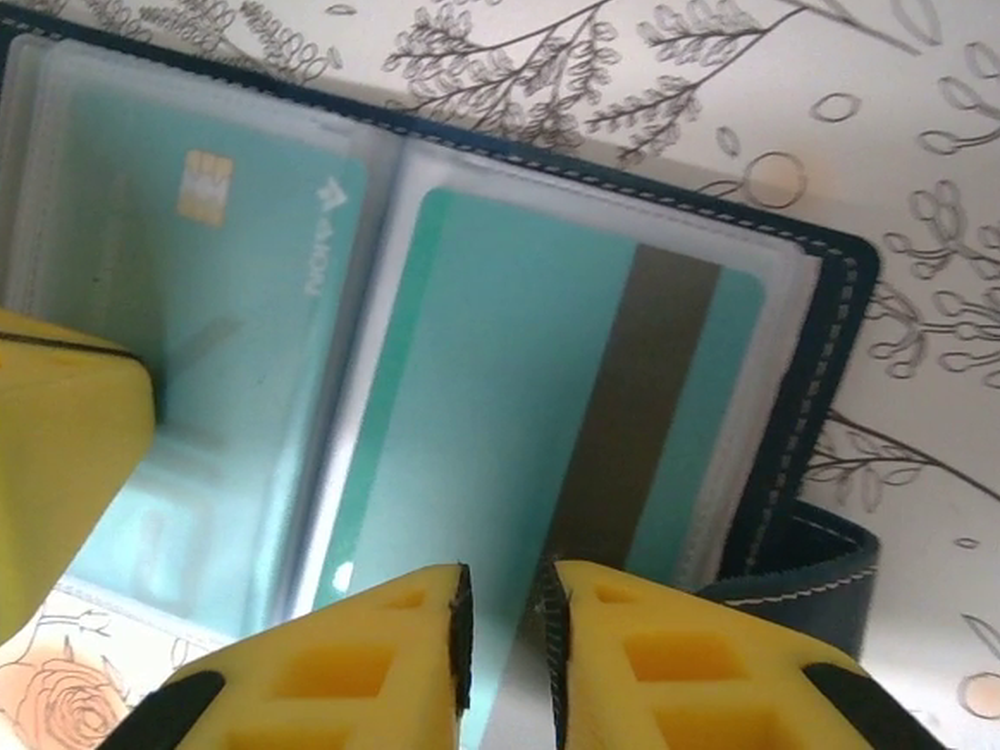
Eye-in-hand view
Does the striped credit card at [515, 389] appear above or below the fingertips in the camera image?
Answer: above
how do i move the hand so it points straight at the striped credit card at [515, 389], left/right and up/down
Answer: 0.1 centimeters right and 1.9 centimeters up
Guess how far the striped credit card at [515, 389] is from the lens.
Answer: ~10.7 centimeters
